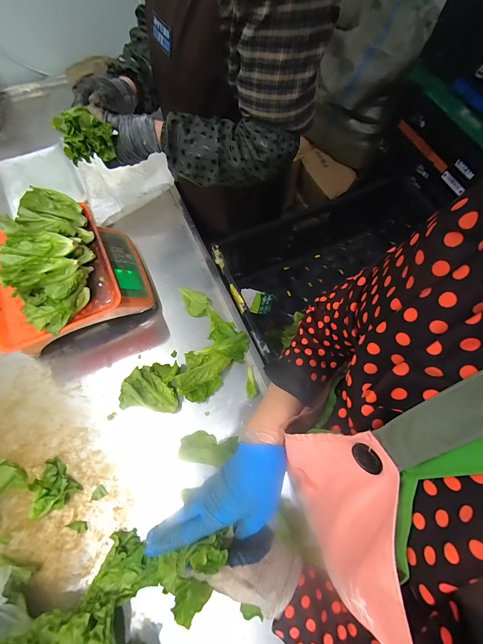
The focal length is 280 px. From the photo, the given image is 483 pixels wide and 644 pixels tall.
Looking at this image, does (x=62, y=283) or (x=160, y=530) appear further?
(x=62, y=283)

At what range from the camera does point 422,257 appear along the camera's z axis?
0.18m

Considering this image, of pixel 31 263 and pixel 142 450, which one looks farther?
pixel 142 450

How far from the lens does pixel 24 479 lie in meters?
0.53

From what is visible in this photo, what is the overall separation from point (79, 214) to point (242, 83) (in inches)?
15.86

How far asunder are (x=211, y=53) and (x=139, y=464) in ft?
2.38

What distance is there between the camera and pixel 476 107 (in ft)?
2.14

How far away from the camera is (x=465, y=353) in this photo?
0.537ft

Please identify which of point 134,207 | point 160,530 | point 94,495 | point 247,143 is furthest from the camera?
point 134,207

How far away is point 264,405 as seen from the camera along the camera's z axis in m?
0.38

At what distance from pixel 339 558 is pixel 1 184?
1.14 meters

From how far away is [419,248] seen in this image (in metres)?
0.19

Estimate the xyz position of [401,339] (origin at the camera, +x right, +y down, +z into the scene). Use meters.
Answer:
(0.112, 0.012, 0.195)

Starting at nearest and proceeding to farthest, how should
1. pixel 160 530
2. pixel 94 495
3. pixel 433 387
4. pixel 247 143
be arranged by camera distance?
pixel 433 387 → pixel 160 530 → pixel 247 143 → pixel 94 495

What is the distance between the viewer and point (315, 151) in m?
1.23

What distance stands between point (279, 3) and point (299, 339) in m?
0.42

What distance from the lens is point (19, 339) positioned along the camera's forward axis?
1.698 ft

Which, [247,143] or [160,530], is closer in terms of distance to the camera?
[160,530]

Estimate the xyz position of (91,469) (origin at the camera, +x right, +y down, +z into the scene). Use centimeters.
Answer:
(-29.0, 28.3, 54.2)

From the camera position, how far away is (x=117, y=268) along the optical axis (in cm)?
63.2

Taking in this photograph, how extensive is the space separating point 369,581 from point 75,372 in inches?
24.42

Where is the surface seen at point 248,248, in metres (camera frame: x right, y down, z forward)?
(0.018, -0.211, 0.802)

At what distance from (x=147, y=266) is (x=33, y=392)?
367 mm
